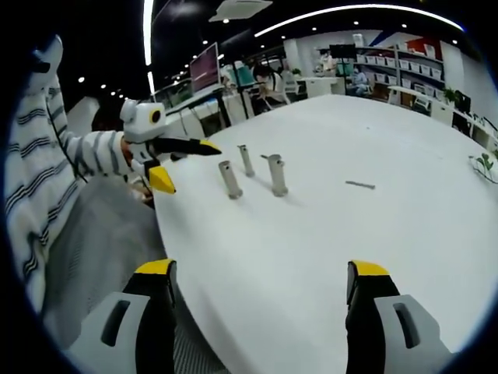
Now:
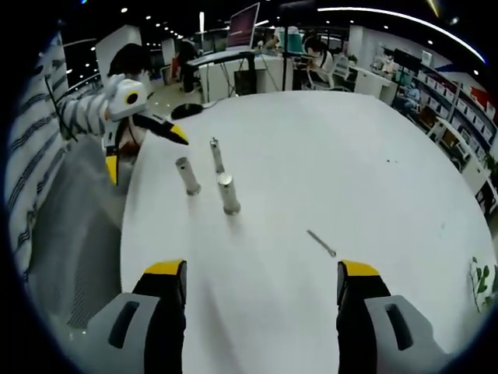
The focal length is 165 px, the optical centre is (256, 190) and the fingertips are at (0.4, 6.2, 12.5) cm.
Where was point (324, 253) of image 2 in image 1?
[369, 191]
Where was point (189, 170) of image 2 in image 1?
[231, 172]
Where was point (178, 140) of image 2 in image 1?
[210, 152]
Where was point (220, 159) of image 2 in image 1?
[249, 163]
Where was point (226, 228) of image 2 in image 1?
[285, 206]
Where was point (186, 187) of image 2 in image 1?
[228, 192]
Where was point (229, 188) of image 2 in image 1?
[279, 163]
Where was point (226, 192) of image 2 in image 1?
[279, 169]
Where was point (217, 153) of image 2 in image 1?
[246, 157]
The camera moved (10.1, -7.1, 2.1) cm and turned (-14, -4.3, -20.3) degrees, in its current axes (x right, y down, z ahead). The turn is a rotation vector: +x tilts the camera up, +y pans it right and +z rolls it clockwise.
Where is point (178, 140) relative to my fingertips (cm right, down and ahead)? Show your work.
Match in image 1: (210, 152)
Lens distortion: too large to triangulate
Estimated depth ≈ 27.9 cm
Right of the camera ≈ -14.9 cm
Down from the camera ≈ -9.4 cm
Offset = (right, down, depth) - fingertips = (-14.9, -9.4, 27.9) - (0.4, 6.2, 12.5) = (-15.3, -15.6, 15.4) cm
Would the fingertips close on that exact spot? no
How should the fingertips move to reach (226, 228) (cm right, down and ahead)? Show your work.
Match in image 1: (285, 206)
Lens distortion: small
Without the rotation = (285, 206) rotated by (14, 4.3, 20.3) degrees = (297, 178)
Shift in x = 297 - 226 = 71 px
Pixels from centre = 297 - 256 = 41 px
Depth = (focal length · move right - pixels from centre · move ahead) / shift = (165 · 10.1 - 41 · 2.1) / 71 = (1666.5 - 86.1) / 71 = 1580.4 / 71 = 22.3 cm
Right of the camera ≈ -4.2 cm
Down from the camera ≈ 5.3 cm
Offset = (right, down, depth) - fingertips = (-4.2, 5.3, 22.3) - (0.4, 6.2, 12.5) = (-4.6, -0.9, 9.8) cm
Would the fingertips close on that exact spot? no
